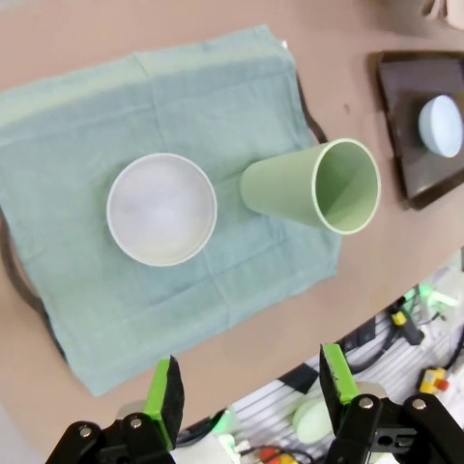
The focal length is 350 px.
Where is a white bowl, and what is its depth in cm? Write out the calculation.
Position in the image: (161, 202)
Opposite edges: (122, 249), (201, 170)
Size in pixels = √((201 - 122)² + (249 - 170)²) = 112 px
Actual size ≈ 12.5 cm
Distance from the camera = focal length · actual size / size in pixels = 350 · 12.5 / 112 = 39.1 cm
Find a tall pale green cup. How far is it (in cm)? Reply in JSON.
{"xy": [338, 183], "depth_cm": 35.7}
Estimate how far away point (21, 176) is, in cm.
32.0
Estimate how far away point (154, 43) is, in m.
0.37
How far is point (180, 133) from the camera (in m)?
0.40
